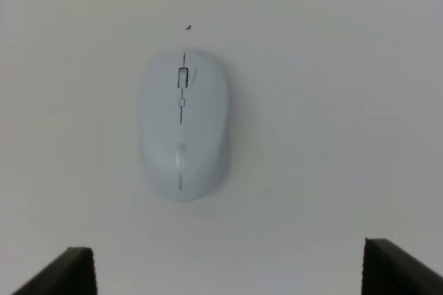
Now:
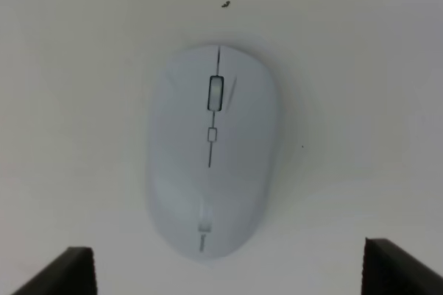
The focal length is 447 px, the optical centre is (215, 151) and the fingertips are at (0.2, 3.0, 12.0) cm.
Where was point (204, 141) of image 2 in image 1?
[176, 107]
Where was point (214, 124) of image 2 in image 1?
[183, 96]
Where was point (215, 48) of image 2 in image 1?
[182, 52]
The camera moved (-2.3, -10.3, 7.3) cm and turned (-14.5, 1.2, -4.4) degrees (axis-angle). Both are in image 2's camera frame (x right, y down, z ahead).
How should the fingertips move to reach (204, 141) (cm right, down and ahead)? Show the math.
Match in image 1: (176, 107)
Lens distortion: small
Without the rotation = (176, 107) rotated by (14.5, -1.2, 4.4) degrees = (172, -16)
Shift in y = -16 − 141 = -157 px
Pixels from centre = -16 − 151 = -167 px
Depth = (focal length × move down − pixels from centre × move ahead) / shift = (447 × (-10.3) − (-167) × 7.3) / (-157) = (-4604.1 − (-1219.1)) / (-157) = -3385 / (-157) = 21.6 cm
Right of the camera = (x − centre x) × depth / focal length = (204 − 215) × 21.6 / 447 = -0.5 cm
Down from the camera = (y − centre y) × depth / focal length = (141 − 151) × 21.6 / 447 = -0.5 cm
From the fingertips = (right, down, depth) − fingertips = (-0.5, -0.5, 21.6) − (0.2, 3.0, 12.0) = (-0.7, -3.5, 9.6) cm
Is that point where the fingertips would close? no
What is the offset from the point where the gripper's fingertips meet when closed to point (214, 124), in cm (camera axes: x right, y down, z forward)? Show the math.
Match in image 1: (183, 96)
Lens distortion: small
Without the rotation = (183, 96) rotated by (14.5, -1.2, 4.4) degrees = (180, -28)
Shift in y = -28 − 124 = -152 px
Pixels from centre = -28 − 151 = -179 px
Depth = (focal length × move down − pixels from centre × move ahead) / shift = (447 × (-10.3) − (-179) × 7.3) / (-152) = (-4604.1 − (-1306.7)) / (-152) = -3297.4 / (-152) = 21.7 cm
Right of the camera = (x − centre x) × depth / focal length = (214 − 215) × 21.7 / 447 = 0.0 cm
Down from the camera = (y − centre y) × depth / focal length = (124 − 151) × 21.7 / 447 = -1.3 cm
From the fingertips = (right, down, depth) − fingertips = (0.0, -1.3, 21.7) − (0.2, 3.0, 12.0) = (-0.2, -4.3, 9.7) cm
Is that point where the fingertips would close? no
